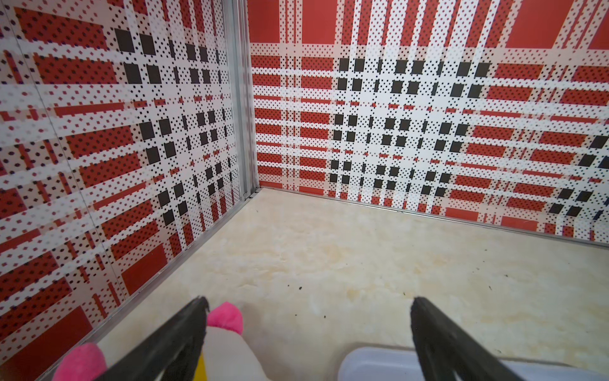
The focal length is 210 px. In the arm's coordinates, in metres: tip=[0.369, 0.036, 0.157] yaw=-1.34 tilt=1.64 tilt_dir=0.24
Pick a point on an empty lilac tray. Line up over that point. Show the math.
Empty lilac tray: at (372, 363)
Spot straight below the gripper: below the image
Error right in the image ≈ 0.069 m
Error up in the image ≈ 0.063 m
Image right, in the arm's axes = (cos(yaw), sin(yaw)) = (cos(-1.34), sin(-1.34)) = (0.229, -0.973)
Image up, in the arm's axes = (-sin(yaw), cos(yaw)) = (0.973, 0.229)
Move = error right × image right + error up × image up = 0.069 × (0.229, -0.973) + 0.063 × (0.973, 0.229) = (0.077, -0.053) m
Goal = tip + move = (0.369, 0.036) + (0.077, -0.053) = (0.446, -0.017) m
Length of the move = √(0.077² + (-0.053)²) = 0.093 m
Lined up before moving (within 0.02 m)? 0.093 ≥ 0.02, so no
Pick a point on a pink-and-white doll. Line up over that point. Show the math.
Pink-and-white doll: at (227, 346)
Spot straight below the gripper: below the image
Error right in the image ≈ -0.053 m
Error up in the image ≈ 0.032 m
Image right, in the arm's axes = (cos(yaw), sin(yaw)) = (cos(-1.34), sin(-1.34)) = (0.229, -0.973)
Image up, in the arm's axes = (-sin(yaw), cos(yaw)) = (0.973, 0.229)
Move = error right × image right + error up × image up = -0.053 × (0.229, -0.973) + 0.032 × (0.973, 0.229) = (0.019, 0.059) m
Goal = tip + move = (0.369, 0.036) + (0.019, 0.059) = (0.388, 0.095) m
Length of the move = √(0.019² + 0.059²) = 0.062 m
Lined up before moving (within 0.02 m)? 0.062 ≥ 0.02, so no
